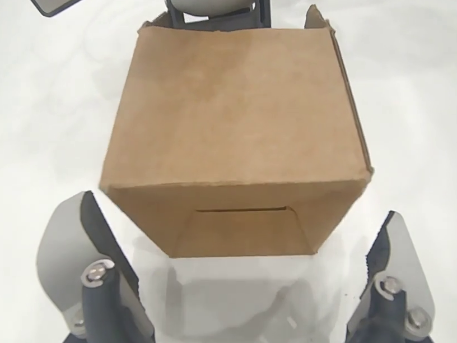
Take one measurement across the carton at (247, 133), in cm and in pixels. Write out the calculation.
Actual span ≈ 8.4 cm
Opposite edges: (110, 142), (360, 127)
Apparent span = √((360 - 110)² + (142 - 127)²) = 250 px
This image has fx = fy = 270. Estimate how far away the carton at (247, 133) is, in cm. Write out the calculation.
Distance from the camera = focal length × actual span / apparent span = 270 × 8.4 / 250 = 9.1 cm
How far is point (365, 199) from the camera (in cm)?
16.6
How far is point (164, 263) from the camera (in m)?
0.15
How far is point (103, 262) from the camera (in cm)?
8.1
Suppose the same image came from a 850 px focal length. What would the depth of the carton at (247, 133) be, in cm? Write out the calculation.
Distance from the camera = focal length × actual span / apparent span = 850 × 8.4 / 250 = 28.6 cm
